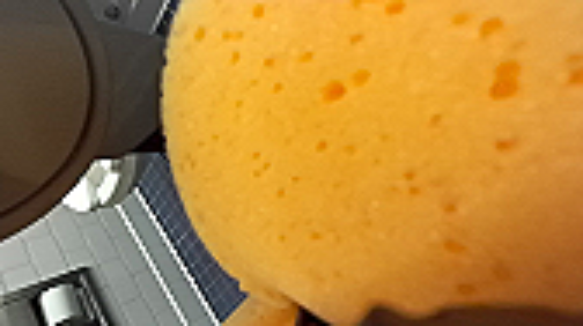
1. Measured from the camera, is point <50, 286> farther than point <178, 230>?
No.
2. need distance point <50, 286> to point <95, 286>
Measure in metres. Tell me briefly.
~0.124 m
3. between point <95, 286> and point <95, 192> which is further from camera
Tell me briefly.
Point <95, 286> is the more distant one.
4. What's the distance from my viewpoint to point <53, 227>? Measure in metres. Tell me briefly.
It's 1.045 m away.
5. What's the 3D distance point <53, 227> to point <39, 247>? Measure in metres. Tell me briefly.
Around 0.089 m.
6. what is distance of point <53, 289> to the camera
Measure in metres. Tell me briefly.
The depth is 0.868 m.
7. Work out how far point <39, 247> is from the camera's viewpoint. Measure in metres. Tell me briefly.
I'd estimate 0.974 m.
